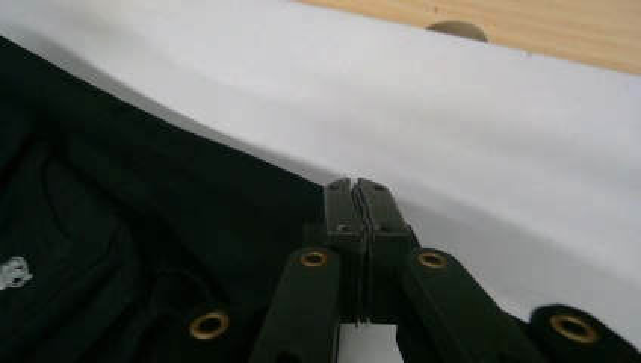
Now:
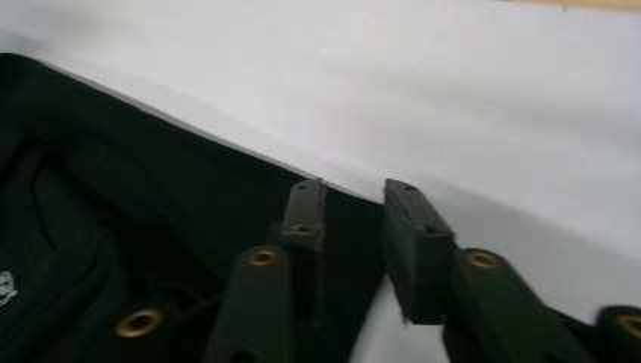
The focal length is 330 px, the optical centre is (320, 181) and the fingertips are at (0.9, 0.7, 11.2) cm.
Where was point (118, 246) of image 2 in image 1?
[134, 234]
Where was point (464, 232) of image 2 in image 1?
[440, 235]
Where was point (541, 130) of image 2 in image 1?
[505, 152]
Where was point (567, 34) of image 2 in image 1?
[529, 75]
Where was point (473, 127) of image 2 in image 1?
[450, 146]
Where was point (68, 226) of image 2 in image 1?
[82, 215]
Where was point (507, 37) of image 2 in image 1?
[481, 73]
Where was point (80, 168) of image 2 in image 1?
[85, 161]
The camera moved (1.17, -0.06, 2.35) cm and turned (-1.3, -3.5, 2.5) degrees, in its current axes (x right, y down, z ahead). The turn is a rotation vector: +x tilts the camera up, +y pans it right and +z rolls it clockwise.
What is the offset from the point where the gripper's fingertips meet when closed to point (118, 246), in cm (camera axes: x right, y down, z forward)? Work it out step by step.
Same point in image 1: (134, 234)
Lens distortion: small
Corrected for the turn = (134, 234) rotated by (1.3, 3.5, -2.5) degrees = (163, 232)
Disparity in x = 163 - 118 = 45 px
Pixels from centre = 163 - 320 = -157 px
Depth = (focal length * move right - pixels from centre * move ahead) / disparity = (330 * 1.17 - (-157) * 2.35) / 45 = (386.1 - (-368.95)) / 45 = 755.05 / 45 = 16.8 cm
Right of the camera = (x - centre x) * depth / focal length = (118 - 320) * 16.8 / 330 = -10.3 cm
Down from the camera = (y - centre y) * depth / focal length = (246 - 181) * 16.8 / 330 = 3.3 cm
Offset = (right, down, depth) - fingertips = (-10.3, 3.3, 16.8) - (0.9, 0.7, 11.2) = (-11.2, 2.6, 5.6) cm
Between the fingers? no
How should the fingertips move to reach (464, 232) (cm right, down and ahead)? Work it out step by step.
Same point in image 1: (440, 235)
Lens distortion: small
Corrected for the turn = (440, 235) rotated by (1.3, 3.5, -2.5) degrees = (465, 223)
Disparity in y = 223 - 232 = -9 px, too small to triangulate
Depth by eye ≈ 13.3 cm
Right of the camera = (x - centre x) * depth / focal length = (464 - 320) * 13.3 / 330 = 5.8 cm
Down from the camera = (y - centre y) * depth / focal length = (232 - 181) * 13.3 / 330 = 2.1 cm
Offset = (right, down, depth) - fingertips = (5.8, 2.1, 13.3) - (0.9, 0.7, 11.2) = (4.9, 1.4, 2.1) cm
Between the fingers? no
